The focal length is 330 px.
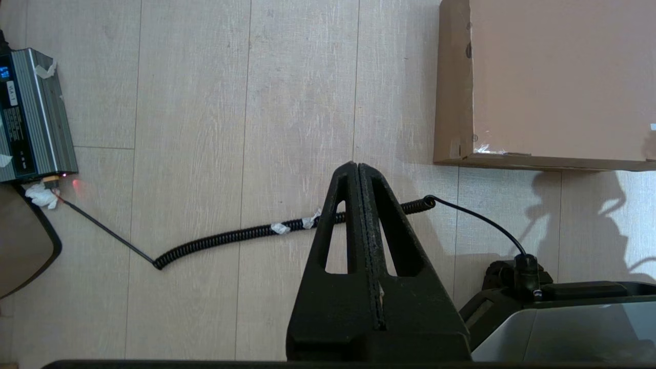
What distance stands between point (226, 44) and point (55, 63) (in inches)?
12.62

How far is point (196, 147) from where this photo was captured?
2.097 ft

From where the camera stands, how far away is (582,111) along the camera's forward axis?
504 mm

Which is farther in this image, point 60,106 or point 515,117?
point 60,106

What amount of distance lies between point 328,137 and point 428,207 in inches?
9.17

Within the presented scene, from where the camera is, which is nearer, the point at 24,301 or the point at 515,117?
the point at 515,117

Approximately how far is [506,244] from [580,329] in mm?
268

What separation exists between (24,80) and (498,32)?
79.1cm

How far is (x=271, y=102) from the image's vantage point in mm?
648

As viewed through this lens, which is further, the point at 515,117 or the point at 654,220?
the point at 654,220

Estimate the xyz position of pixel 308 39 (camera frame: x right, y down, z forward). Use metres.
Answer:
(-0.037, -0.294, 0.654)

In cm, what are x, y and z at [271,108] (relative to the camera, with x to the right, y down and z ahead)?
(-10.8, -15.5, 64.7)

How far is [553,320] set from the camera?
0.399 metres

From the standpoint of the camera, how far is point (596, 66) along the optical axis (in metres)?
0.514

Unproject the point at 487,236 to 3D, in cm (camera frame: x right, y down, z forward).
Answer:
(31.6, 9.4, 65.7)

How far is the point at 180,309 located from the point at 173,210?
7.39 inches

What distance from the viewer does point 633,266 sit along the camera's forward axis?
66.7 cm

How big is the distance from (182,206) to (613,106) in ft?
2.451

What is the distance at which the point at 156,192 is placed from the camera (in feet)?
2.080

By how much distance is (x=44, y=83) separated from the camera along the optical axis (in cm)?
58.8

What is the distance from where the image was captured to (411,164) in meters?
0.656
